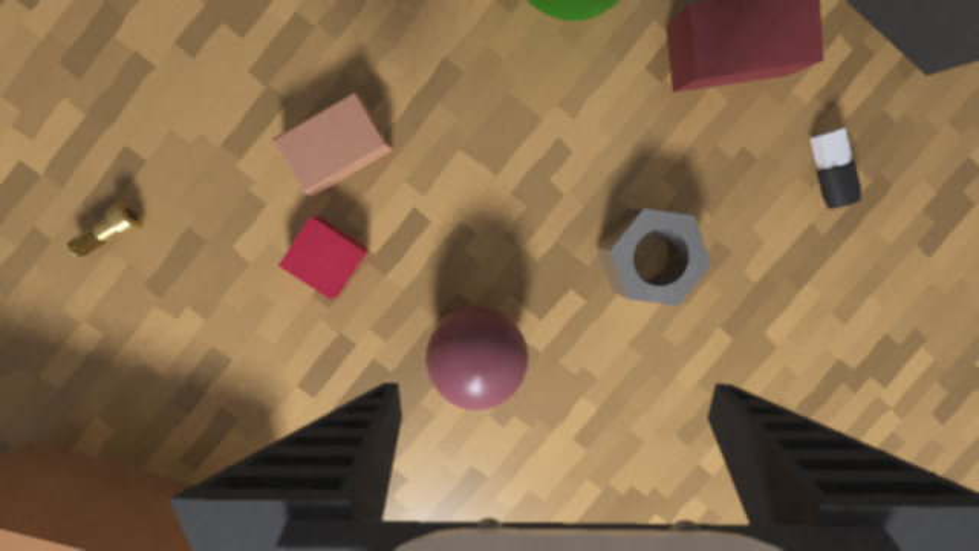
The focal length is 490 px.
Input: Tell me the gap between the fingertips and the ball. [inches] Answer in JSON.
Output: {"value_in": 2}
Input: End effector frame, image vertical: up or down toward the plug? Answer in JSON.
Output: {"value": "up"}
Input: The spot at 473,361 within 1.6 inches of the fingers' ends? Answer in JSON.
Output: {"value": false}
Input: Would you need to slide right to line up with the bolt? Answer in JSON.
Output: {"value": false}
